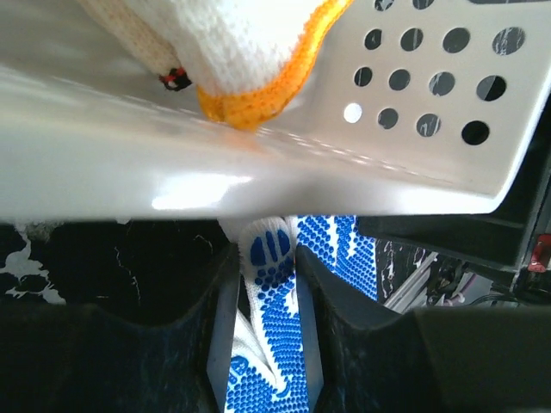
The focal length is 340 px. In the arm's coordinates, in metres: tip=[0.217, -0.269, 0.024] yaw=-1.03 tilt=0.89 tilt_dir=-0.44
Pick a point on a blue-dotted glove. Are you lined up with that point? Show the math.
Blue-dotted glove: at (267, 382)
Where the gripper would land if lowered vertically: (267, 251)
Offset right in the image ~ -0.003 m
Offset up in the image ~ -0.079 m
Image right, in the arm's axes = (cos(yaw), sin(yaw)) = (cos(-1.03), sin(-1.03)) = (0.515, -0.857)
Image up, in the arm's axes = (-sin(yaw), cos(yaw)) = (0.857, 0.515)
Move = offset right * image right + offset up * image up = -0.003 * (0.515, -0.857) + (-0.079) * (0.857, 0.515) = (-0.069, -0.038) m
Target = tip + move = (0.217, -0.269) + (-0.069, -0.038) = (0.148, -0.307) m
Distance to move = sqrt((-0.069)**2 + (-0.038)**2) = 0.079 m
Lined up (within 0.02 m)? 0.079 >= 0.02, so no
